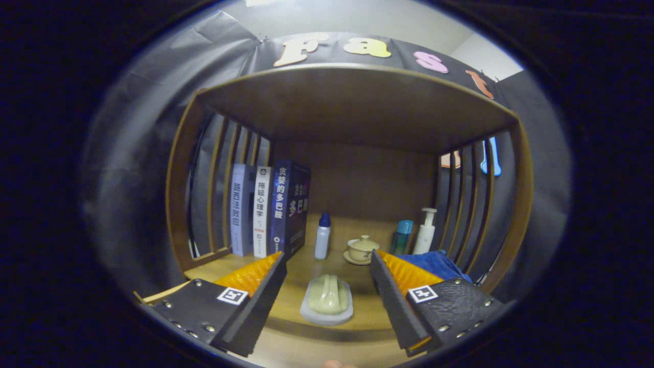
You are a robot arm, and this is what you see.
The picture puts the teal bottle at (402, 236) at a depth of 38.6 cm.
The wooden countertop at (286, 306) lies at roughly 20.0 cm from the camera.
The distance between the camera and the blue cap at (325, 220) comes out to 41.3 cm.
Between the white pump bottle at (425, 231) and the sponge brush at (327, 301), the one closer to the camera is the sponge brush.
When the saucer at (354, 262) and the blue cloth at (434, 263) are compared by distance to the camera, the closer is the blue cloth.
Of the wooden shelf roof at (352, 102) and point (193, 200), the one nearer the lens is the wooden shelf roof at (352, 102).
